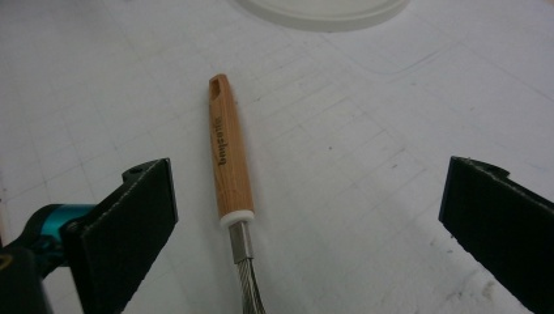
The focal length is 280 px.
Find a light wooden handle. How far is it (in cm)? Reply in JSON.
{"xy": [233, 191], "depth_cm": 15.6}
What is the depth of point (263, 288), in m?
0.14
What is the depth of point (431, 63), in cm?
24.4
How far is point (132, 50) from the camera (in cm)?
25.0
